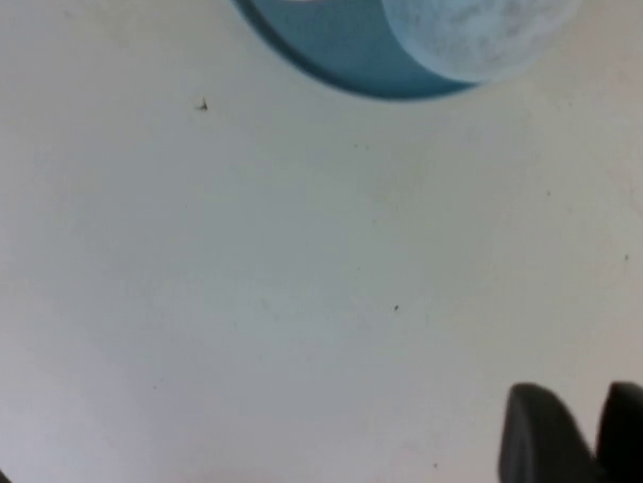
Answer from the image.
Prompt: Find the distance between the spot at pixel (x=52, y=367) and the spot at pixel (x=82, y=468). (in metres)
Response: 0.053 meters

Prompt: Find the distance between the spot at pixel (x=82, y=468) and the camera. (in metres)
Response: 0.313 meters

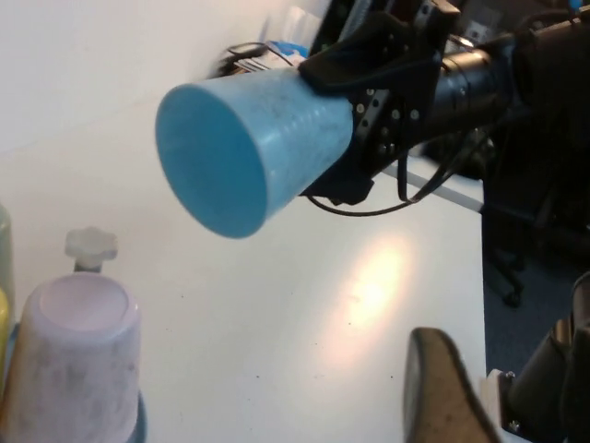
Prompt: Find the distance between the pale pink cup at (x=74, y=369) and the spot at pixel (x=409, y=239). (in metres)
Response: 0.626 meters

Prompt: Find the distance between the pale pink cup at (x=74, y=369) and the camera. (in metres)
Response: 0.296 meters

